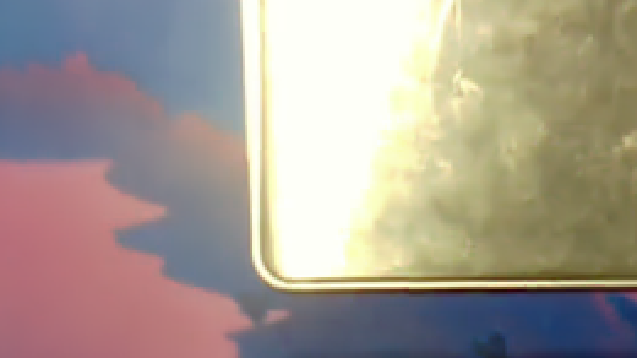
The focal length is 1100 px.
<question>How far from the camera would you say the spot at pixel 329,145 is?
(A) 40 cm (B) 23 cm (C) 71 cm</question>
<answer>B</answer>
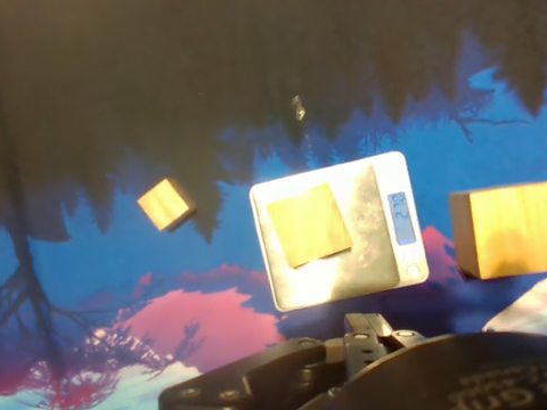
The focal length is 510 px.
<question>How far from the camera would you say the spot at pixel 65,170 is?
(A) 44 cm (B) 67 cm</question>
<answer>A</answer>
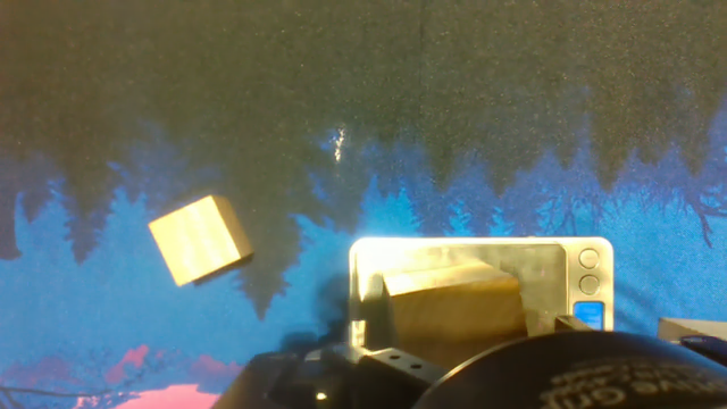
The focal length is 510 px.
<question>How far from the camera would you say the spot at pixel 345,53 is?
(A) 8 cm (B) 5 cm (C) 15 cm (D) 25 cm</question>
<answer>D</answer>
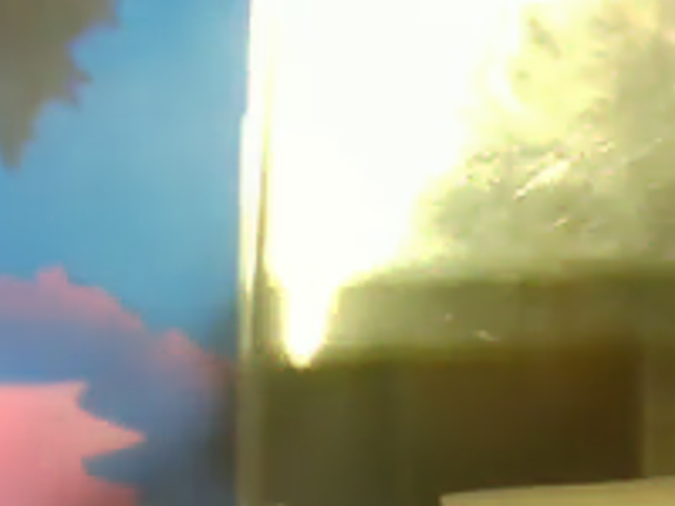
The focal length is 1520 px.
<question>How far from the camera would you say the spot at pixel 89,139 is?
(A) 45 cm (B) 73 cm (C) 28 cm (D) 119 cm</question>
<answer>C</answer>
